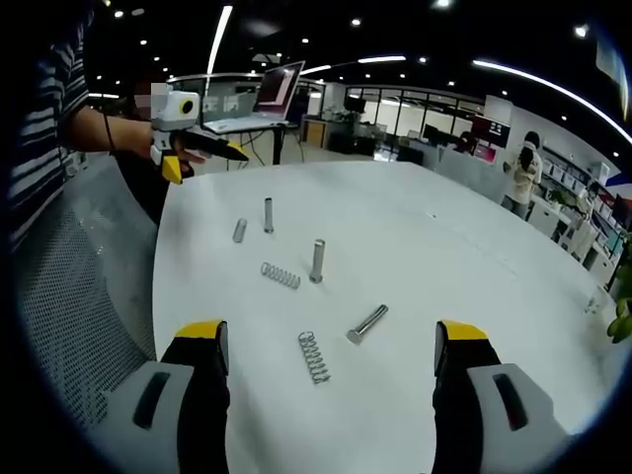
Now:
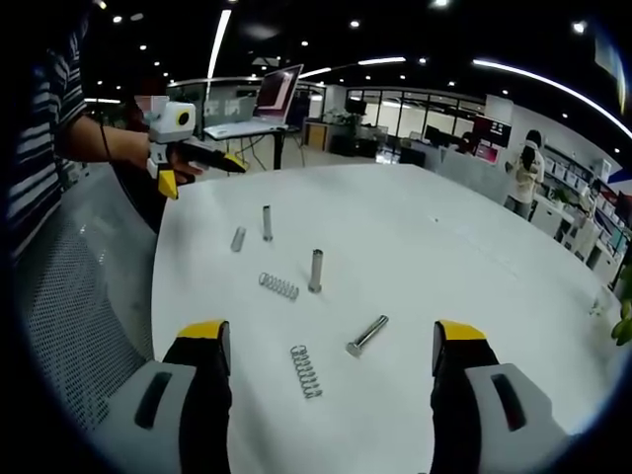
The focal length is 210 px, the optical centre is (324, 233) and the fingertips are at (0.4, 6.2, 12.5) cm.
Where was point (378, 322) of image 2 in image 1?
[378, 311]
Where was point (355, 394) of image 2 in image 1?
[358, 381]
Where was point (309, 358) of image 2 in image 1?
[317, 345]
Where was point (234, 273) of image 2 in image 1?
[236, 263]
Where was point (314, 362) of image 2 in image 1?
[321, 349]
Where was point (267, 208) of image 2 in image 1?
[269, 200]
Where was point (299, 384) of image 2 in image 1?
[307, 370]
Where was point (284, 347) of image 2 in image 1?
[290, 335]
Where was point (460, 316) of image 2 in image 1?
[461, 315]
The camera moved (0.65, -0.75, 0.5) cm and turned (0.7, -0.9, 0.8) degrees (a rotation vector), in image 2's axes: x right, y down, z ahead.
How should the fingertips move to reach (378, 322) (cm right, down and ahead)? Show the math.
Match in image 1: (378, 311)
Lens distortion: small
Corrected for the turn = (378, 311) rotated by (-0.7, 0.9, -0.8) degrees = (383, 313)
Disparity in y = 313 − 322 = -9 px, too small to triangulate
Estimated depth ≈ 21.4 cm
Right of the camera ≈ 6.1 cm
Down from the camera ≈ 9.9 cm
From the fingertips = (right, down, depth) − fingertips = (6.1, 9.9, 21.4) − (0.4, 6.2, 12.5) = (5.7, 3.7, 8.9) cm
Would closing now pinch that exact spot? no
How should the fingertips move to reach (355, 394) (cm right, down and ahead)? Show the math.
Match in image 1: (358, 381)
Lens distortion: too large to triangulate
Estimated depth ≈ 14.5 cm
Right of the camera ≈ 2.8 cm
Down from the camera ≈ 14.3 cm
From the fingertips = (right, down, depth) − fingertips = (2.8, 14.3, 14.5) − (0.4, 6.2, 12.5) = (2.4, 8.1, 2.0) cm
Would closing now pinch that exact spot? no
